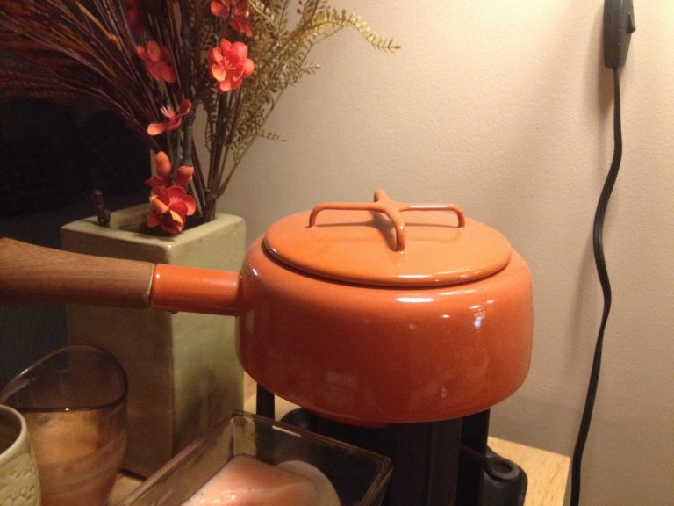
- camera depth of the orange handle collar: 61.4 cm.
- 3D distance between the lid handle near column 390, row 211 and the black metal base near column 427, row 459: 16.2 cm.
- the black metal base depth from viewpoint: 61.4 cm.
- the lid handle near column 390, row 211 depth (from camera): 61.3 cm.
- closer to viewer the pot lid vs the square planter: The pot lid.
